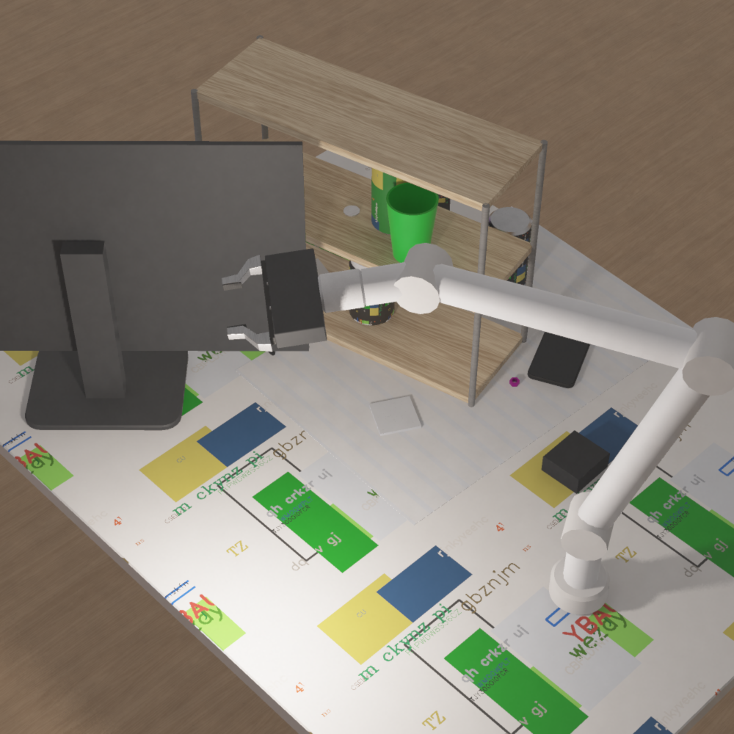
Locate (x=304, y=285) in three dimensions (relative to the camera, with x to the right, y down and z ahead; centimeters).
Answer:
(-7.2, -9.5, 179.5)

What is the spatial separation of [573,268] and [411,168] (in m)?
0.501

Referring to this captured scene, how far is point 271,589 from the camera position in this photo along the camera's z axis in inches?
77.93

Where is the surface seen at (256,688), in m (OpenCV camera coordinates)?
(-0.135, 0.393, 1.892)

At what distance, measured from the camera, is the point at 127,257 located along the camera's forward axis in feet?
6.724

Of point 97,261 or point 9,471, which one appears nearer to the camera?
point 97,261

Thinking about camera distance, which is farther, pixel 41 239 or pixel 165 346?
pixel 165 346

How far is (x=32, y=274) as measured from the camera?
2070 millimetres

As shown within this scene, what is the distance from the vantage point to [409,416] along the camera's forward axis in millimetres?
2185

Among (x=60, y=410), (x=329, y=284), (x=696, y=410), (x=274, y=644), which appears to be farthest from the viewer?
(x=60, y=410)

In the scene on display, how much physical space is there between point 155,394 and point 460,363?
0.440 metres

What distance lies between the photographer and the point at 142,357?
7.413ft

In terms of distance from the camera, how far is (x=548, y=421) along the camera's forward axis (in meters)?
2.185

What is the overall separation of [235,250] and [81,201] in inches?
8.24

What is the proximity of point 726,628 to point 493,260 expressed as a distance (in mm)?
584

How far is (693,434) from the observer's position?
217.0cm

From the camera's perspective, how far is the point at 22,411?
7.208 ft
